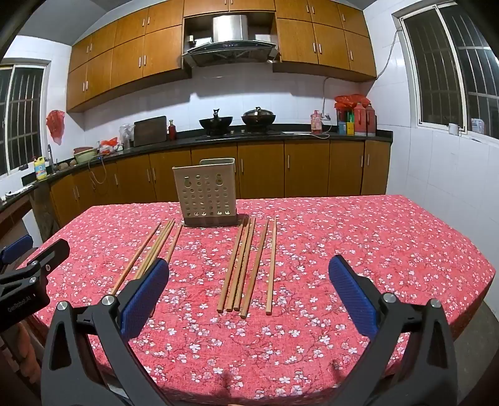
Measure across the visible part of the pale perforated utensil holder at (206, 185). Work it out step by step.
True span ≈ 12.8 cm
Edge pixels: (178, 194), (235, 191)
Span in the image = √((235 − 178)² + (194 − 191)²) = 57 px
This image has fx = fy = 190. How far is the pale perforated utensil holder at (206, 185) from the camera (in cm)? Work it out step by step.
Depth = focal length × true span / span in the image = 190 × 12.8 / 57 = 42.7 cm
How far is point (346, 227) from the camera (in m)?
0.401
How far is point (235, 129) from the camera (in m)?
1.948
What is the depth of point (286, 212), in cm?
49.1
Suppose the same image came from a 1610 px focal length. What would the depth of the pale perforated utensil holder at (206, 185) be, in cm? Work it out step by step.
Depth = focal length × true span / span in the image = 1610 × 12.8 / 57 = 361.5 cm
